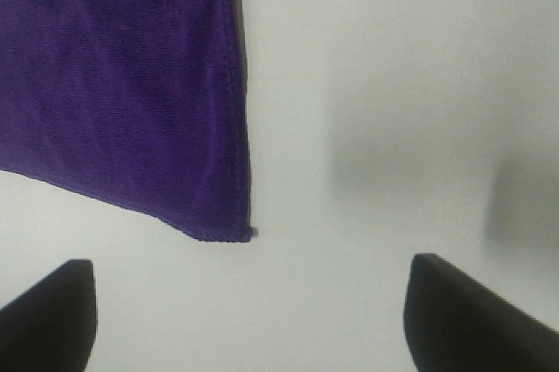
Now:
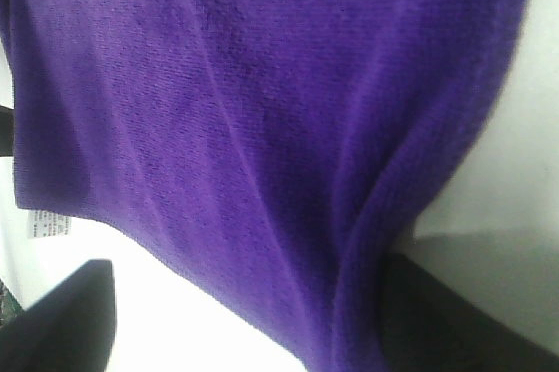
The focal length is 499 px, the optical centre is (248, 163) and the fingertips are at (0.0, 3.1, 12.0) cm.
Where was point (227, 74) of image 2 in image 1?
[98, 18]
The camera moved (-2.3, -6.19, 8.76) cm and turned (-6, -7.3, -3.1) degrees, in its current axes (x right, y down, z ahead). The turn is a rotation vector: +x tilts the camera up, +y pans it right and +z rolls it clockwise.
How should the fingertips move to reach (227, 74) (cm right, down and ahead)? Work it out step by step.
In image 1: (98, 18)
Lens distortion: small
Corrected for the turn = (98, 18) rotated by (6, 7.3, 3.1) degrees = (170, -42)
Parallax in y = -42 - 74 = -116 px
Pixels from centre = -42 - 163 = -205 px
Depth = (focal length * move down - pixels from centre * move ahead) / parallax = (499 * (-6.19) - (-205) * 8.76) / (-116) = (-3088.81 - (-1795.8)) / (-116) = -1293.01 / (-116) = 11.1 cm
Right of the camera = (x - centre x) * depth / focal length = (227 - 248) * 11.1 / 499 = -0.5 cm
Down from the camera = (y - centre y) * depth / focal length = (74 - 163) * 11.1 / 499 = -2.0 cm
From the fingertips = (right, down, depth) - fingertips = (-0.5, -2.0, 11.1) - (0.0, 3.1, 12.0) = (-0.5, -5.1, -0.9) cm
Would closing now pinch that exact spot? no
